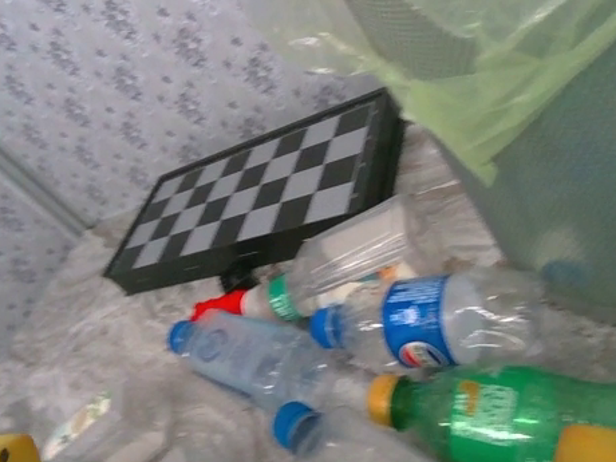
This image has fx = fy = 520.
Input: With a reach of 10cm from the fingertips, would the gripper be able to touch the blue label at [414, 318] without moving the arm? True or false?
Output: false
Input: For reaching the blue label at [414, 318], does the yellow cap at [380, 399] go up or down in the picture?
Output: up
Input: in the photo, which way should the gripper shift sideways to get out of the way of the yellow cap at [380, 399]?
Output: left
